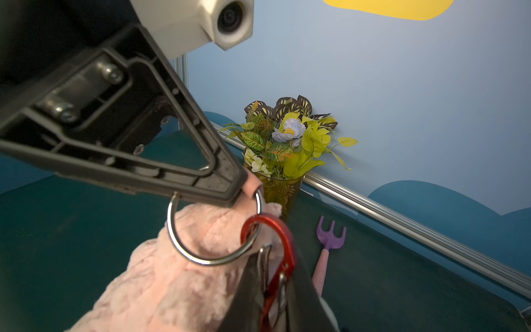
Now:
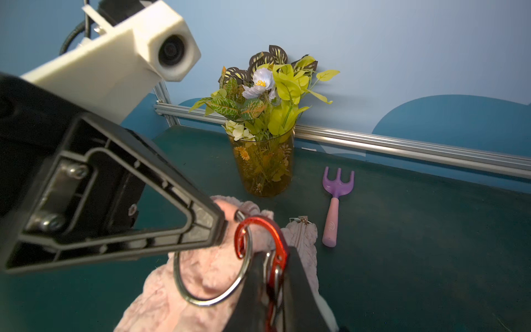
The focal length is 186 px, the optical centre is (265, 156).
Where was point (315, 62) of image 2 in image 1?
[335, 123]
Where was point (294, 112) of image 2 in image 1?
[309, 162]
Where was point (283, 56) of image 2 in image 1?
[308, 108]
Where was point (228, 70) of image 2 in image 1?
[257, 104]
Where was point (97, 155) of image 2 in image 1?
moved
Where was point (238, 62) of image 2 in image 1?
[265, 98]
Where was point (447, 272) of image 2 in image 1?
out of view
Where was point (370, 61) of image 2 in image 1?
[381, 137]
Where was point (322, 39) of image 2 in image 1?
[345, 105]
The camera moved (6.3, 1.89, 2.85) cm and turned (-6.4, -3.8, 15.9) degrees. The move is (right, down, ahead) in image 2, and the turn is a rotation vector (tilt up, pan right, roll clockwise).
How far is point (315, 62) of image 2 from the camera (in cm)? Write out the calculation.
In image 1: (335, 123)
Lens distortion: small, but non-square pixels can throw off triangulation
Depth by eye: about 44.4 cm
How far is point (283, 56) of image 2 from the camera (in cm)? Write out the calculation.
In image 1: (308, 108)
Lens distortion: small, but non-square pixels can throw off triangulation
Depth by eye: about 46.5 cm
